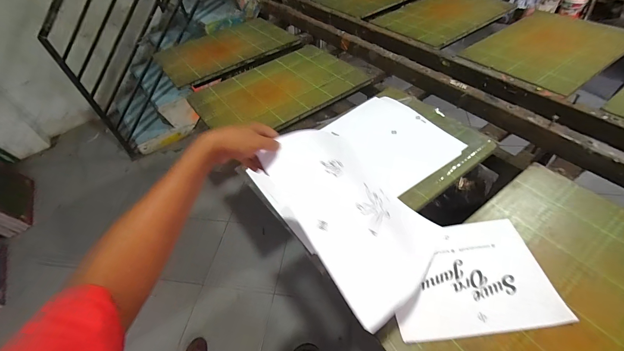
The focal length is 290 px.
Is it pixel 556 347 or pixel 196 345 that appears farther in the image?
pixel 196 345

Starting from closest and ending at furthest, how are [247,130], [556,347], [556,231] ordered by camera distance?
[247,130] → [556,347] → [556,231]

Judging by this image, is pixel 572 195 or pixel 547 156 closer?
pixel 572 195

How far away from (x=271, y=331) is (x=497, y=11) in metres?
1.79

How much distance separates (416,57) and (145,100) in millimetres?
2053

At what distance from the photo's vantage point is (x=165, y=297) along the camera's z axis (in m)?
1.40

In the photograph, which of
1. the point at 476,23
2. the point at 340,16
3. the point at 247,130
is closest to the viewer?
the point at 247,130

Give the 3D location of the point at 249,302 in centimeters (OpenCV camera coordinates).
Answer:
(-31.8, 64.9, 146.5)

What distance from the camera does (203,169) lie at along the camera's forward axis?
39.0cm

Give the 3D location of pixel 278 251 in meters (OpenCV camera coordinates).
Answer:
(-0.187, 0.425, 1.607)

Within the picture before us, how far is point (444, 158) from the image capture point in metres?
0.76

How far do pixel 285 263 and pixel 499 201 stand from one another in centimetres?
114.3

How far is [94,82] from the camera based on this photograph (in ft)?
6.00

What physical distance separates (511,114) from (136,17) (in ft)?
7.35

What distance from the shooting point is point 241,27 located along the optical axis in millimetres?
1462

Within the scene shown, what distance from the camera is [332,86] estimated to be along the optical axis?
1030 mm

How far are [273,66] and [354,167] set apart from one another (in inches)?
29.99

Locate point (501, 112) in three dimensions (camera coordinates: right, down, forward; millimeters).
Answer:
(536, -177, 811)

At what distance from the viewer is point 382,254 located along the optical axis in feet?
1.50

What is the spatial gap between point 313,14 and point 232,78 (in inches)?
25.47

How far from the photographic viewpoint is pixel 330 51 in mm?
1263

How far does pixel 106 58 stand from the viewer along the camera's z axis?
1829 mm

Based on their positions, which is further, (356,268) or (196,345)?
(196,345)
